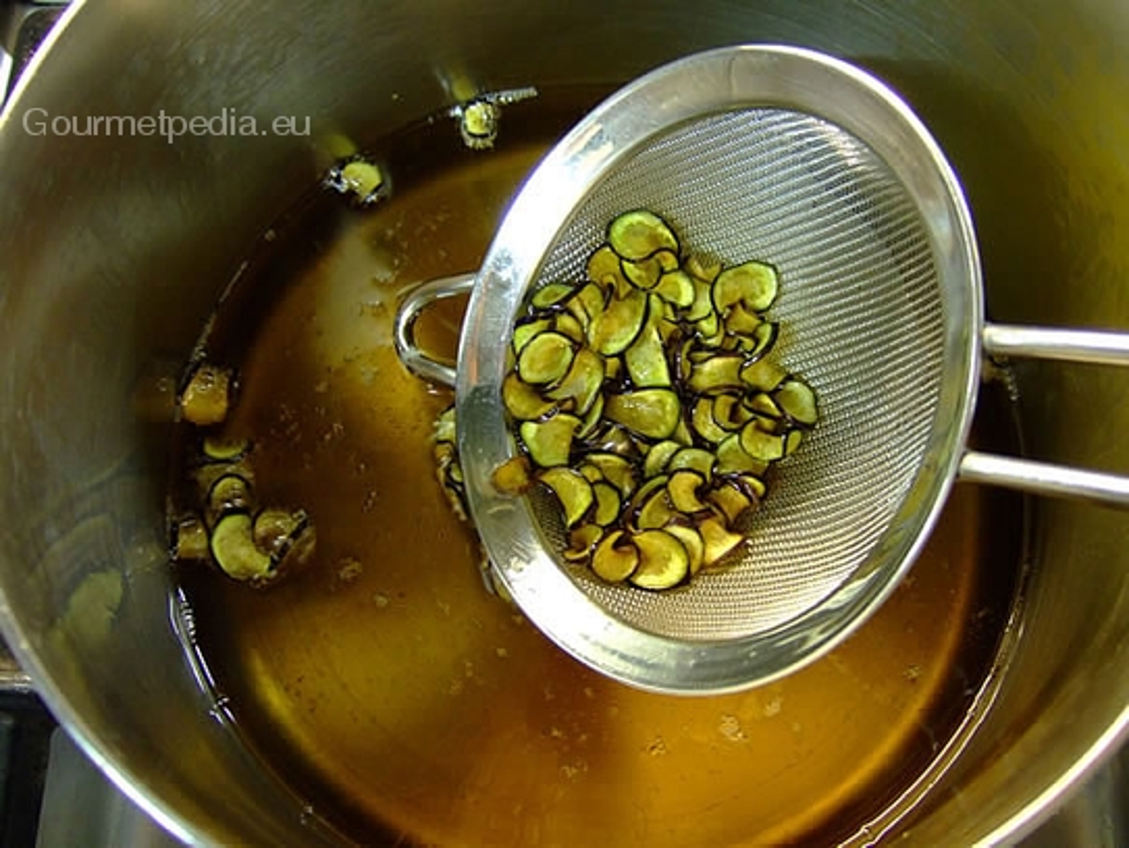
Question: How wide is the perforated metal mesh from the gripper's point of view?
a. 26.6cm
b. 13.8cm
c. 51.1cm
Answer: b. 13.8cm

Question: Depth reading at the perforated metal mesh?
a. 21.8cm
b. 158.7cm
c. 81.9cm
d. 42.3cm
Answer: d. 42.3cm

